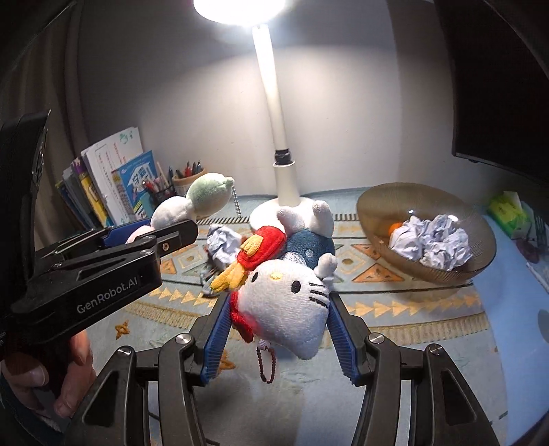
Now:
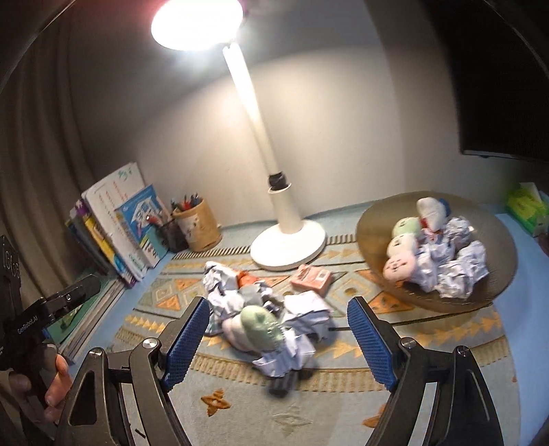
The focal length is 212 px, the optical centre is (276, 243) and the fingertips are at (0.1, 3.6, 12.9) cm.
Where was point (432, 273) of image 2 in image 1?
[418, 251]
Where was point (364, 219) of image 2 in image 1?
[362, 200]
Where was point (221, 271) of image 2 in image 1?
[227, 232]
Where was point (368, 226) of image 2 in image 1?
[365, 207]
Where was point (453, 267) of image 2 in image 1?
[437, 245]
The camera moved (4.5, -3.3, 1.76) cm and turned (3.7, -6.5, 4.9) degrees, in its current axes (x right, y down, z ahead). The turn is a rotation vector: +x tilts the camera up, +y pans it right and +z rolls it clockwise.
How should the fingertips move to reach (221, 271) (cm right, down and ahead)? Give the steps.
Same point in image 1: (227, 232)
Lens distortion: small
With the camera's turn undone = (227, 232) rotated by (-3.7, 6.5, -4.9) degrees = (252, 249)
Disparity in x = 252 - 221 = 31 px
Pixels from centre = 252 - 276 = -24 px
Depth = (focal length * move right - pixels from centre * move ahead) / disparity = (212 * 4.5 - (-24) * 1.76) / 31 = (954 - (-42.24)) / 31 = 996.24 / 31 = 32.1 cm
Right of the camera: about -8.6 cm
Down from the camera: about 4.3 cm
Offset = (right, down, depth) - fingertips = (-8.6, 4.3, 32.1) - (0.1, 3.6, 12.9) = (-8.7, 0.7, 19.2) cm
Between the fingers? no
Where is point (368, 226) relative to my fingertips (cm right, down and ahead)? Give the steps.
Same point in image 1: (365, 207)
Lens distortion: small
With the camera's turn undone = (365, 207) rotated by (-3.7, 6.5, -4.9) degrees = (391, 211)
Disparity in x = 391 - 368 = 23 px
Pixels from centre = 391 - 276 = 115 px
Depth = (focal length * move right - pixels from centre * move ahead) / disparity = (212 * 4.5 - 115 * 1.76) / 23 = (954 - 202.4) / 23 = 751.6 / 23 = 32.7 cm
Right of the camera: about 15.2 cm
Down from the camera: about -2.8 cm
Offset = (right, down, depth) - fingertips = (15.2, -2.8, 32.7) - (0.1, 3.6, 12.9) = (15.1, -6.4, 19.8) cm
Between the fingers? no
